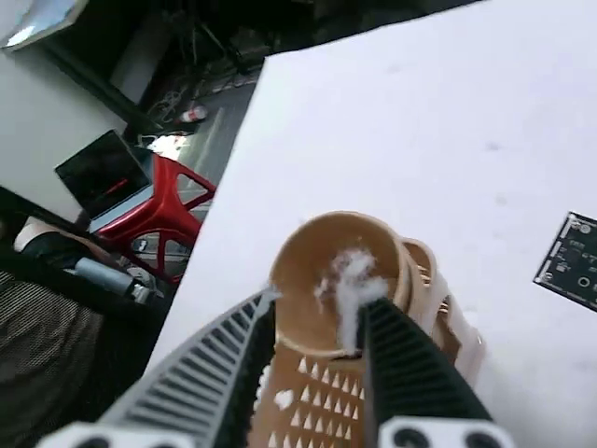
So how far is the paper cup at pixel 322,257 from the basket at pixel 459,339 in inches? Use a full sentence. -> From the paper cup at pixel 322,257 to the basket at pixel 459,339 it is 4.4 in.
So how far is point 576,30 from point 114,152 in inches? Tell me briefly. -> From point 576,30 to point 114,152 it is 46.7 in.
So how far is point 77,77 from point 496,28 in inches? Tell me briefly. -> From point 77,77 to point 496,28 it is 82.3 in.
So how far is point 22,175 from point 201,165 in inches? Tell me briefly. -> From point 22,175 to point 201,165 it is 32.0 in.
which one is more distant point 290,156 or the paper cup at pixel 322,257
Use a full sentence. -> Comparing point 290,156 with the paper cup at pixel 322,257, the object at greater depth is point 290,156.
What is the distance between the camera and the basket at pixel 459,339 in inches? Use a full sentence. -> Seen from the camera, the basket at pixel 459,339 lies at a depth of 10.6 in.
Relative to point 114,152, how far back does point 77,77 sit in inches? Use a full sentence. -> Point 77,77 is farther from the camera than point 114,152 by 30.6 in.
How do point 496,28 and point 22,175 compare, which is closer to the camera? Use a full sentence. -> Between point 496,28 and point 22,175, the one more in the foreground is point 496,28.
